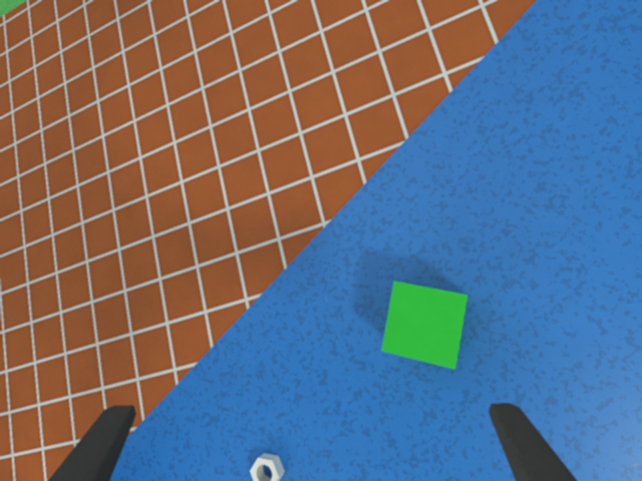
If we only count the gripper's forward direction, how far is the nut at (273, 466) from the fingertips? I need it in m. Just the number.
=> 0.078
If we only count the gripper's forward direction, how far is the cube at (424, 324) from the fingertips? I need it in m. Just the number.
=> 0.082
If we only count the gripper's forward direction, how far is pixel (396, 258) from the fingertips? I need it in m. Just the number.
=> 0.134
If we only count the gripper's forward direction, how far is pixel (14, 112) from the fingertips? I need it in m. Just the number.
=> 0.312
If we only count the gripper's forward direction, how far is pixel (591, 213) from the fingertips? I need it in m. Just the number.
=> 0.118
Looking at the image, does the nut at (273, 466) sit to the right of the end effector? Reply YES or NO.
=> NO
